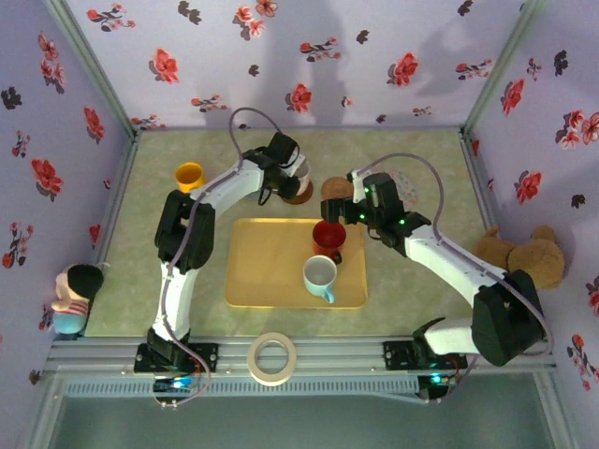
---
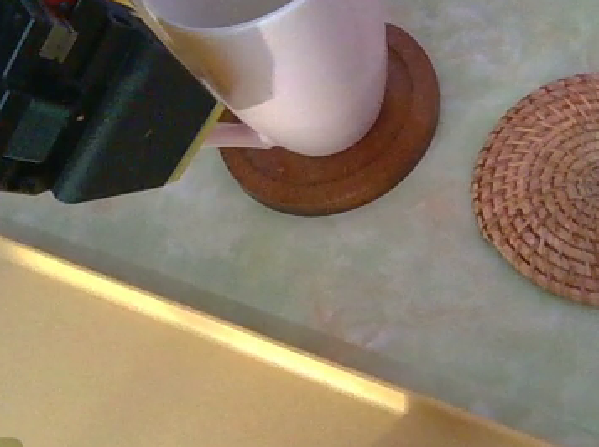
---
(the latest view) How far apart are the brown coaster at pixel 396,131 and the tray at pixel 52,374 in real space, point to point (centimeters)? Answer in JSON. {"result_cm": 19.1}
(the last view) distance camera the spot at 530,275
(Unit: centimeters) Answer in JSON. {"result_cm": 25.1}
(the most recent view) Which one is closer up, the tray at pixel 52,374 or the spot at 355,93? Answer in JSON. {"result": "spot at 355,93"}
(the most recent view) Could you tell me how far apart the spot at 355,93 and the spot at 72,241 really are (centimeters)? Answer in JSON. {"result_cm": 17.1}
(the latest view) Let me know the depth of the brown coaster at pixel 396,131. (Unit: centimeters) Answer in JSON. {"result_cm": 29.3}
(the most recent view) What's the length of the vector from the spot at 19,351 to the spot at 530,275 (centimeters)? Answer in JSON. {"result_cm": 23.5}
